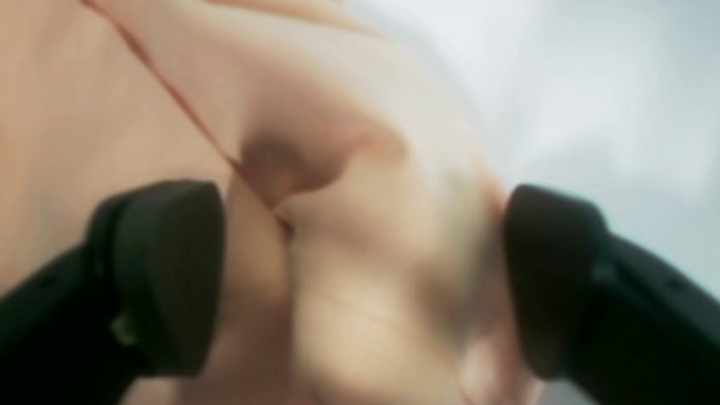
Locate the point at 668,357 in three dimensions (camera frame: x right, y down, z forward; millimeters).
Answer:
(41, 21, 60)

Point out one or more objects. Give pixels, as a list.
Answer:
- T-shirt (360, 212)

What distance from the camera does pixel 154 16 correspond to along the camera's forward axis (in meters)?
0.122

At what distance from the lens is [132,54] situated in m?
0.123

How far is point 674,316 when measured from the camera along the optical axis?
60mm

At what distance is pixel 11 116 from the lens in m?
0.126

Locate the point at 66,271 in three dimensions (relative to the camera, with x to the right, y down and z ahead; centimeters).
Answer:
(-4.5, 1.1, 7.0)

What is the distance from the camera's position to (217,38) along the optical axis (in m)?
0.117

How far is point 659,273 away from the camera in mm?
67

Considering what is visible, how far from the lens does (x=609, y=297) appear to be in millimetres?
68

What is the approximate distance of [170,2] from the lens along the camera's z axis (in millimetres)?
121
